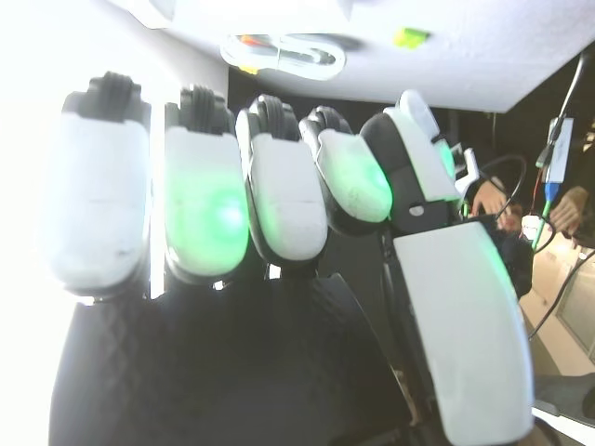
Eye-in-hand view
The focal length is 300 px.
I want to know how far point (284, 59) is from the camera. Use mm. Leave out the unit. 438
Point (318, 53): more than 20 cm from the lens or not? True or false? True
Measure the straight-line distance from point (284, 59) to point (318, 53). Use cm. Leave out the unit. 5
